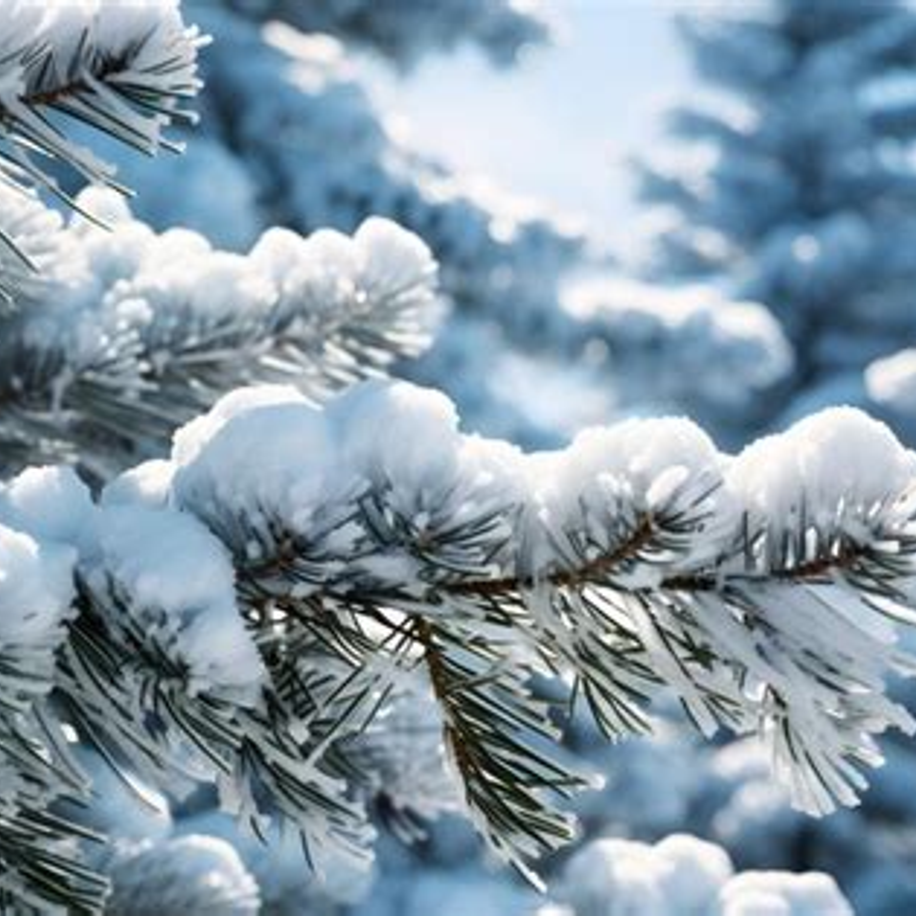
[request] Say the depth of the snow-covered pine branch at (111,341). (in centimetres) Use a full sentence.
[reply] In this image, the depth of the snow-covered pine branch at (111,341) is roughly 125.7 centimeters.
[request] What's the range from the camera to the clump of snow at (824,469)? (in centimetres) Use a full sentence.
[reply] The distance from the camera to the clump of snow at (824,469) is 83.0 centimeters.
[request] What is the depth value of the spot at pixel (18,420)? (in centimetres) Use a full sentence.
[reply] The z-distance from the camera to the spot at pixel (18,420) is 131.4 centimeters.
[request] how far away is the spot at pixel (420,731) from the camera in this shot
(in centimetres) Use a full sentence.
[reply] Measured from the camera, the spot at pixel (420,731) is 128.3 centimeters away.
[request] Tell me if the spot at pixel (143,722) is nearer to the camera than 51 centimeters. True or false?
[reply] False
[request] What is the distance between the camera and the spot at pixel (321,536)? (in centimetres) Use a full sentence.
[reply] The picture puts the spot at pixel (321,536) at a depth of 86.6 centimeters.
